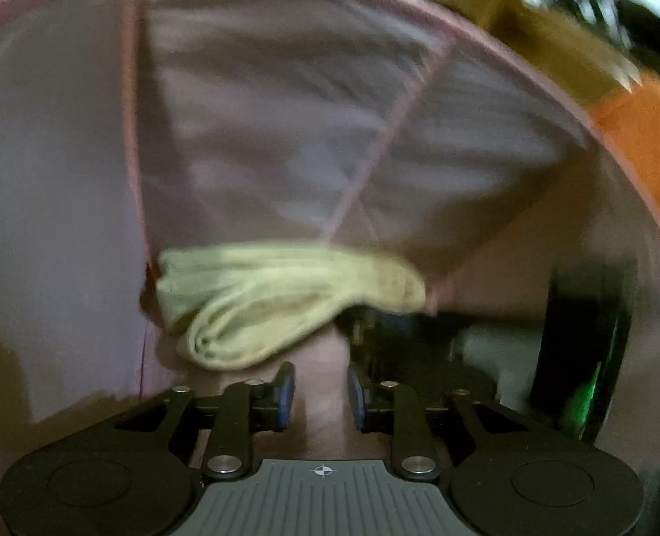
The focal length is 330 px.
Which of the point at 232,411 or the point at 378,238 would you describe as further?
the point at 378,238

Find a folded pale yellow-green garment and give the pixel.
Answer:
(283, 292)

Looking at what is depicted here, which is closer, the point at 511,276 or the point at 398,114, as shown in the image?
the point at 398,114

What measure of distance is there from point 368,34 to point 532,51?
1.221 feet

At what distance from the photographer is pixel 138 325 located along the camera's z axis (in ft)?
0.61

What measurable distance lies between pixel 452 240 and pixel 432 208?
4.2cm

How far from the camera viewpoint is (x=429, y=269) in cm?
28.5

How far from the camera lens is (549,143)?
17.0 cm

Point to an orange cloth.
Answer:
[636, 138]

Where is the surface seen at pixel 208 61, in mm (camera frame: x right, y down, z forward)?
(-55, -97, 124)

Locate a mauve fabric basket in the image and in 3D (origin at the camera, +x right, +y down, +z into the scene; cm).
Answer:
(261, 116), at (-3.5, -8.0, 15.7)

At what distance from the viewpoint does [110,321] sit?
139 mm

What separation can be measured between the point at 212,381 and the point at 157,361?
0.04 metres

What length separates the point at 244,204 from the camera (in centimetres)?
20.9

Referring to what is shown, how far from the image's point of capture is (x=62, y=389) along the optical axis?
87 millimetres

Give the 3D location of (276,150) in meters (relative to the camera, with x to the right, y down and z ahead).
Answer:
(-0.030, -0.067, 0.178)

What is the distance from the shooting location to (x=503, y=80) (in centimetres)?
14.5

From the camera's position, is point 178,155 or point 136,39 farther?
point 178,155

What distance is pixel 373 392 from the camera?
11.2cm

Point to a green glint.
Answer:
(588, 358)

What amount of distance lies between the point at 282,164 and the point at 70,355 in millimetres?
150
